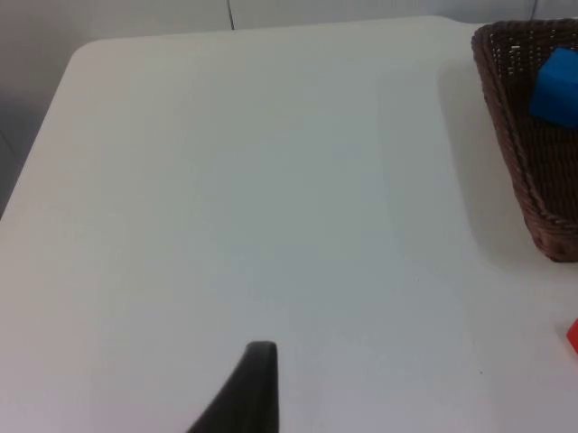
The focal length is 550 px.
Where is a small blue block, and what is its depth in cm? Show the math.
Position in the image: (554, 99)
Endpoints: (554, 51), (554, 123)
Apparent span = 123 - 51 = 72 px
Real span ~ 6.8 cm
Distance = focal length * real span / apparent span = 550 * 6.8 / 72 = 51.9 cm
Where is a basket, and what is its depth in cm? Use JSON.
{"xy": [510, 49], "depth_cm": 58.9}
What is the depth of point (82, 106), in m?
0.663
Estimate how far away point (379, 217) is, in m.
0.518
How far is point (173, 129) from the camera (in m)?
0.623
